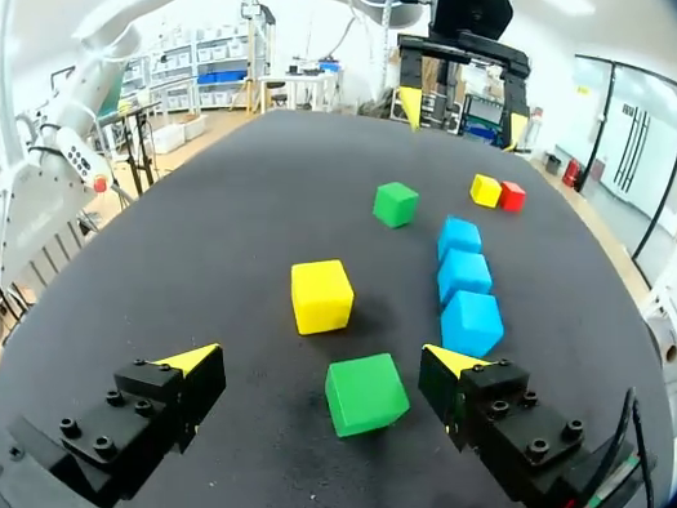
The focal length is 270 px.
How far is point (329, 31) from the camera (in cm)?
306.0
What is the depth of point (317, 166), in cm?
34.4
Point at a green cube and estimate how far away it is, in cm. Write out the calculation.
Position in the image: (396, 201)
Edges: (375, 200), (414, 210)
Apparent span = sqrt((414 - 375)^2 + (210 - 200)^2) = 40 px
Real span: about 3.8 cm
Depth = focal length * real span / apparent span = 270 * 3.8 / 40 = 25.6 cm
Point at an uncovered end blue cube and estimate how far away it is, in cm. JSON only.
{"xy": [471, 320], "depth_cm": 13.7}
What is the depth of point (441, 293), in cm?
18.4
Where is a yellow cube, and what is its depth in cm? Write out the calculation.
Position in the image: (321, 289)
Edges: (317, 262), (327, 330)
Apparent span = sqrt((327 - 317)^2 + (330 - 262)^2) = 69 px
Real span: about 4.1 cm
Depth = focal length * real span / apparent span = 270 * 4.1 / 69 = 16.0 cm
